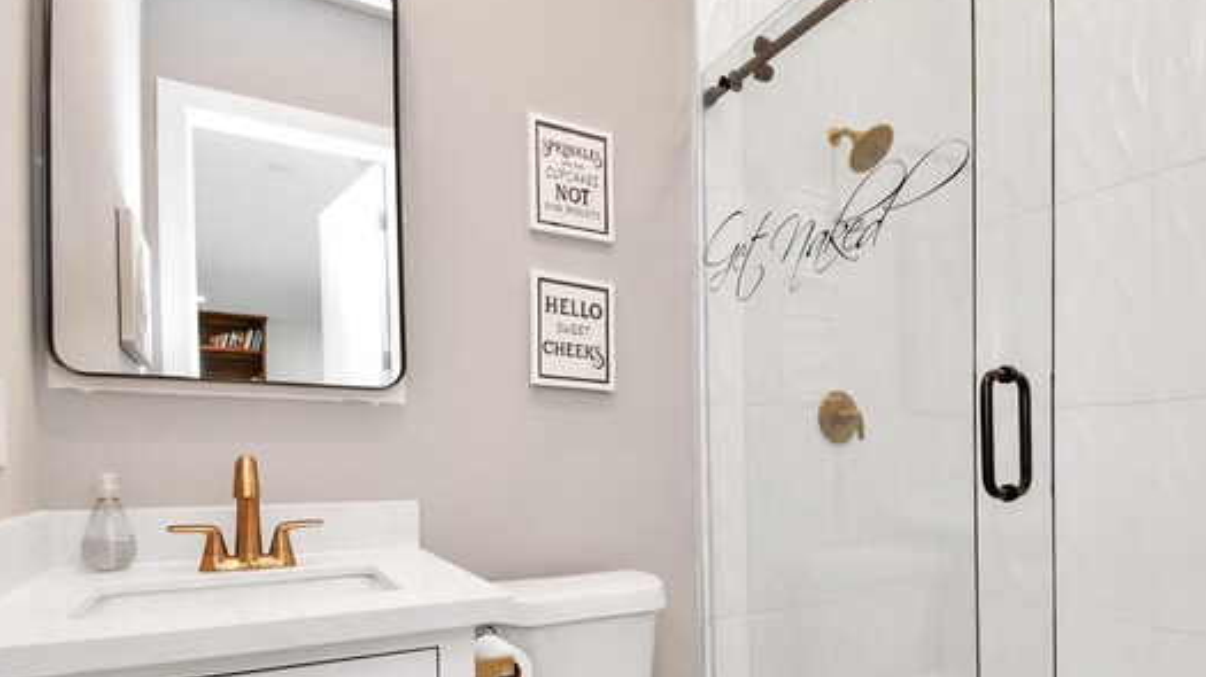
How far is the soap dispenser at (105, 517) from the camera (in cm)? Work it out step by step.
Opposite edges: (108, 472), (107, 572)
Real size ≈ 15.2 cm
Size in the image = sqrt((108 - 107)^2 + (572 - 472)^2) = 100 px
Focal length ≈ 710 px
Distance = focal length * real size / size in the image = 710 * 15.2 / 100 = 107.9 cm
